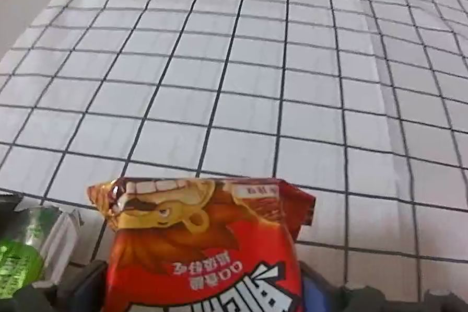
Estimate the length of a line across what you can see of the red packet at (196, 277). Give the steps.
Physical span: about 6.0 cm
Edge pixels: (106, 279), (300, 276)
Apparent span = sqrt((300 - 106)^2 + (279 - 276)^2) = 194 px
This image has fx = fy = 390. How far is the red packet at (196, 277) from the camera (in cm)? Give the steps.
Distance = focal length * physical span / apparent span = 390 * 6.0 / 194 = 12.1 cm
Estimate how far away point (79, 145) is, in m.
0.266
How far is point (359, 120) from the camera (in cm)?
27.1
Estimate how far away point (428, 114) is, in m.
0.274
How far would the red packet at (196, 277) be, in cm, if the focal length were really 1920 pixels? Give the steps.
Distance = focal length * physical span / apparent span = 1920 * 6.0 / 194 = 59.4 cm
